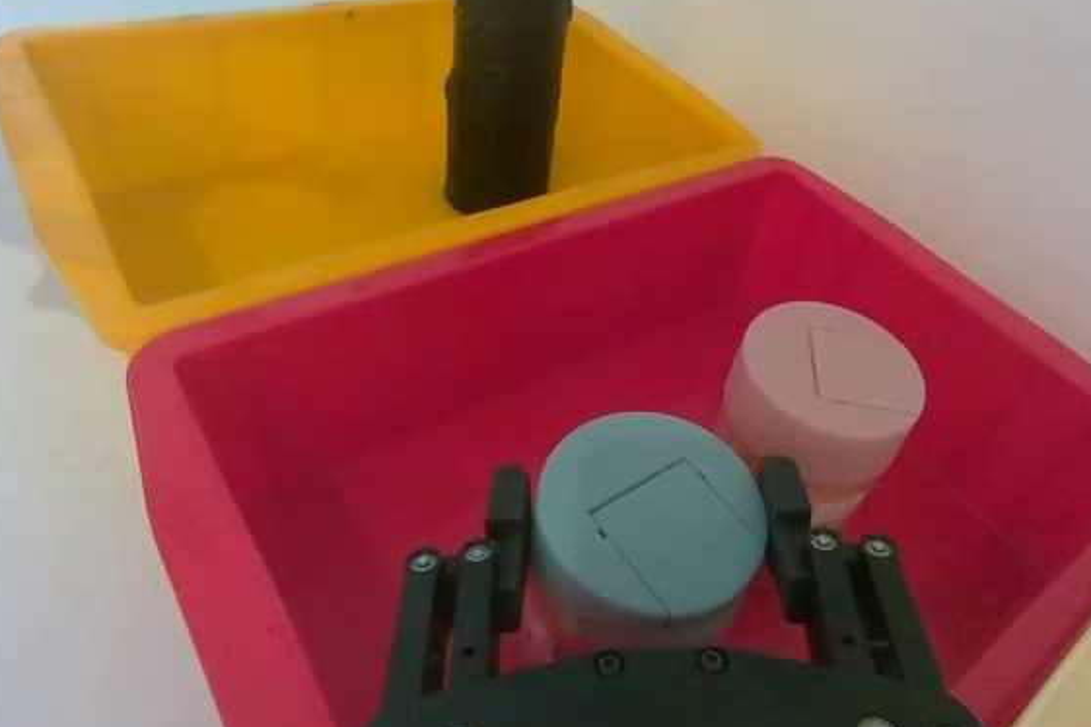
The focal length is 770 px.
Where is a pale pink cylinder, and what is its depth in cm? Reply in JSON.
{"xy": [829, 383], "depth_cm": 18.8}
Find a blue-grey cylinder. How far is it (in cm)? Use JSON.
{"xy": [650, 519], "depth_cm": 15.7}
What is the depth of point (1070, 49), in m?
0.259
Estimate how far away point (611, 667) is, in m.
0.110
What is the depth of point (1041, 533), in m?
0.244
